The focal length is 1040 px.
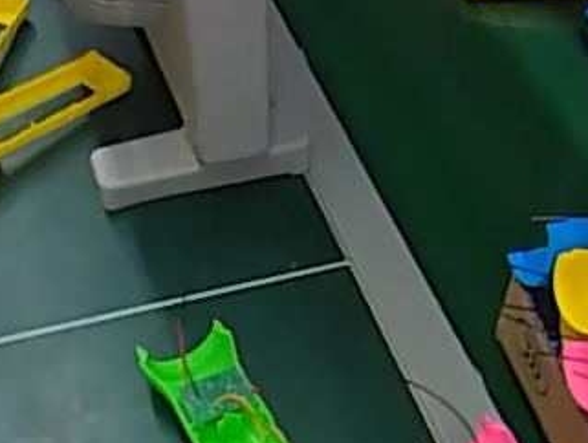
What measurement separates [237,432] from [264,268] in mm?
136

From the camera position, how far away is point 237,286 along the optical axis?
2.140 ft

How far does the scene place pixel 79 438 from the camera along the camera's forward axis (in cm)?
59.0

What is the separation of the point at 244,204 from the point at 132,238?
0.08 m

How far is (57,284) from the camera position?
2.180 ft

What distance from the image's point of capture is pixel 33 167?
0.74 meters

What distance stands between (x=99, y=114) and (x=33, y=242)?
4.66 inches

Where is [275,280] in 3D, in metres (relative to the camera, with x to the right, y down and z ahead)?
(-0.011, 0.037, 0.654)

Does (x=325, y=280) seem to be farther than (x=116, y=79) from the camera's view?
No

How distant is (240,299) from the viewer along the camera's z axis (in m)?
0.66

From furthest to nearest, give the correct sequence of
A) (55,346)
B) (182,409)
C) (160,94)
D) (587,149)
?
1. (587,149)
2. (160,94)
3. (55,346)
4. (182,409)

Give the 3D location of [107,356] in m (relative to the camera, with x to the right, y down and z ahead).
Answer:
(-0.111, 0.080, 0.619)

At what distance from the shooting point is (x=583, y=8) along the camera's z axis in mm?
811

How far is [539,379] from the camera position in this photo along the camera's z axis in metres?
0.54

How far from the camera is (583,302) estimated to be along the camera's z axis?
50.9 cm

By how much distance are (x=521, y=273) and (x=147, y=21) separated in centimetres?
28.3

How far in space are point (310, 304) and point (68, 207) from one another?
18.2cm

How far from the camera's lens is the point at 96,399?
23.69 inches

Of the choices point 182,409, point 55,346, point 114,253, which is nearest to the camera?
point 182,409

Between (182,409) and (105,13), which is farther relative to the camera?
(105,13)

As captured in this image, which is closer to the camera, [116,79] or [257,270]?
[257,270]

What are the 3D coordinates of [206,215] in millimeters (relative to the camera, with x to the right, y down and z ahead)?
(-59, -4, 706)

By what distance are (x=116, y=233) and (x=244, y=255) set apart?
9.4 cm
